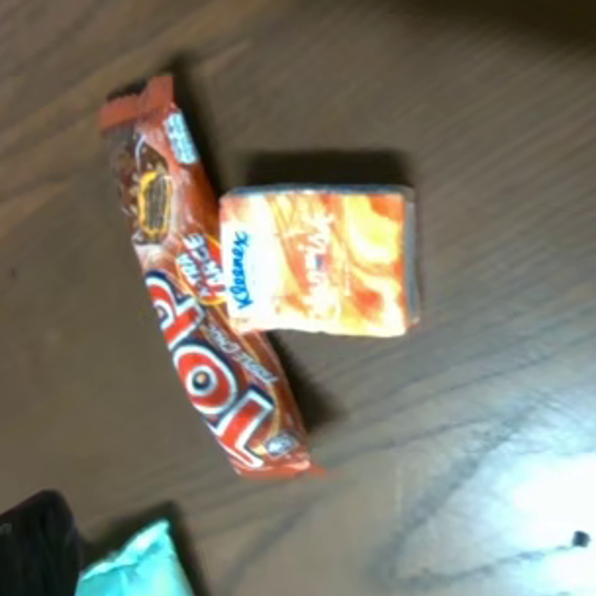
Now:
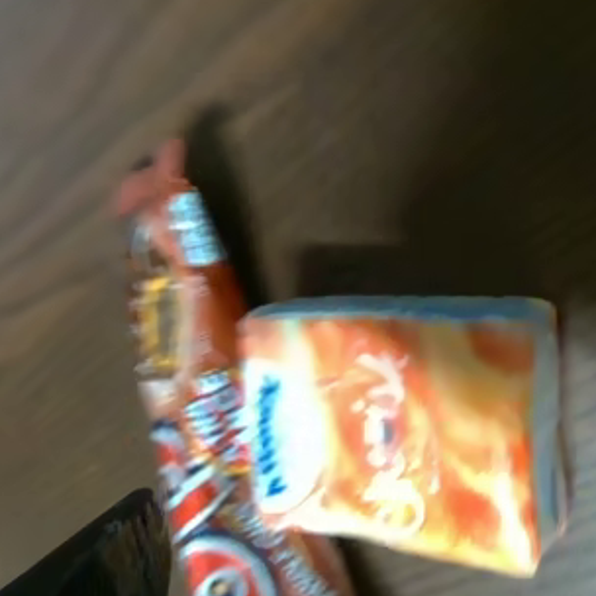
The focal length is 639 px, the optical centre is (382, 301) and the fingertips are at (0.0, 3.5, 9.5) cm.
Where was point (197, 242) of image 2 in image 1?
[183, 147]
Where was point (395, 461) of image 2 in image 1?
[323, 278]
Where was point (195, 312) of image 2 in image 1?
[182, 195]
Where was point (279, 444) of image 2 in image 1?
[247, 274]
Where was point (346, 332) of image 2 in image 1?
[293, 202]
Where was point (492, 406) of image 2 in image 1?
[382, 240]
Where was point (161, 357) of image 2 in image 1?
[149, 228]
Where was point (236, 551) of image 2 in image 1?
[210, 354]
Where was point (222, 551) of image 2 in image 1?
[201, 354]
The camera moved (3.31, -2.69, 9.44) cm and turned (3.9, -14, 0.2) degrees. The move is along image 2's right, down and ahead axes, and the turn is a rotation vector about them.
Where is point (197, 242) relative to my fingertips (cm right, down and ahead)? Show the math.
In image 1: (183, 147)
Lens distortion: small
Without the rotation = (183, 147) rotated by (-3.9, 14, -0.2) degrees = (346, 199)
Parallax in x = 346 - 197 = 149 px
Pixels from centre = 346 - 382 = -36 px
Depth = (focal length · move right - pixels from centre · move ahead) / parallax = (639 · 3.31 - (-36) · 9.44) / 149 = (2115.09 - (-339.84)) / 149 = 2454.93 / 149 = 16.5 cm
Right of the camera = (x - centre x) · depth / focal length = (197 - 382) · 16.5 / 639 = -4.8 cm
Down from the camera = (y - centre y) · depth / focal length = (242 - 301) · 16.5 / 639 = -1.5 cm
Offset = (right, down, depth) - fingertips = (-4.8, -1.5, 16.5) - (0.0, 3.5, 9.5) = (-4.8, -5.0, 7.0) cm
Would the fingertips close on that exact spot? no
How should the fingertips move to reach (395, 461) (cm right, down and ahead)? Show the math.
In image 1: (323, 278)
Lens distortion: small
Without the rotation = (323, 278) rotated by (-3.9, 14, -0.2) degrees = (480, 322)
Parallax in y = 322 - 461 = -139 px
Pixels from centre = 322 - 301 = 21 px
Depth = (focal length · move down - pixels from centre · move ahead) / parallax = (639 · (-2.69) - 21 · 9.44) / (-139) = (-1718.91 - 198.24) / (-139) = -1917.15 / (-139) = 13.8 cm
Right of the camera = (x - centre x) · depth / focal length = (395 - 382) · 13.8 / 639 = 0.3 cm
Down from the camera = (y - centre y) · depth / focal length = (461 - 301) · 13.8 / 639 = 3.5 cm
Offset = (right, down, depth) - fingertips = (0.3, 3.5, 13.8) - (0.0, 3.5, 9.5) = (0.3, 0.0, 4.3) cm
Would the fingertips close on that exact spot? no
